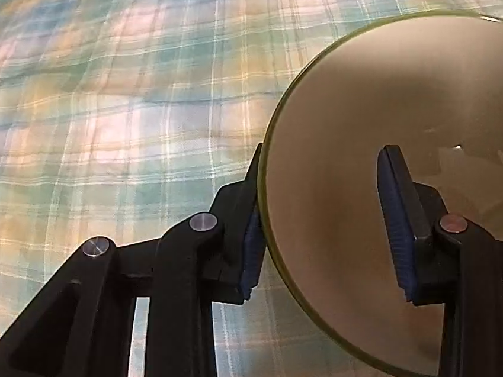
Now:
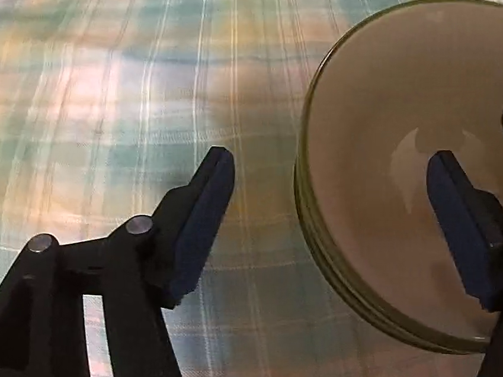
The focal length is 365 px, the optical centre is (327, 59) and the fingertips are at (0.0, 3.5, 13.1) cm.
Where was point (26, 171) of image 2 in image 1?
[63, 214]
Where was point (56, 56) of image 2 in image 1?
[82, 106]
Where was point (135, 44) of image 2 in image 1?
[154, 89]
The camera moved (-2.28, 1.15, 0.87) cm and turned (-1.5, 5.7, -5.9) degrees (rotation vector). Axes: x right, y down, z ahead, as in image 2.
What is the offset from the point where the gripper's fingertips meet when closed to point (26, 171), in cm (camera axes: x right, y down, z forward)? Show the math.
Same point in image 1: (63, 214)
Lens distortion: noticeable, but triangulation still works here
Corrected for the turn = (63, 214) rotated by (1.5, -5.7, 5.9) degrees = (-9, 184)
Disparity in x = -9 - 26 = -35 px
Pixels from centre = -9 - 327 = -336 px
Depth = (focal length × move right - pixels from centre × move ahead) / disparity = (365 × (-2.28) - (-336) × 0.87) / (-35) = (-832.2 - (-292.32)) / (-35) = -539.88 / (-35) = 15.4 cm
Right of the camera ≈ -17.9 cm
Down from the camera ≈ 6.7 cm
Offset = (right, down, depth) - fingertips = (-17.9, 6.7, 15.4) - (0.0, 3.5, 13.1) = (-17.9, 3.2, 2.3) cm
Would the fingertips close on that exact spot? no
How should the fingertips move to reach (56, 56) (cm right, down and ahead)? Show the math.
Same point in image 1: (82, 106)
Lens distortion: too large to triangulate
Depth by eye ≈ 21.2 cm
Right of the camera ≈ -19.7 cm
Down from the camera ≈ -0.2 cm
Offset = (right, down, depth) - fingertips = (-19.7, -0.2, 21.2) - (0.0, 3.5, 13.1) = (-19.7, -3.7, 8.1) cm
Would the fingertips close on that exact spot? no
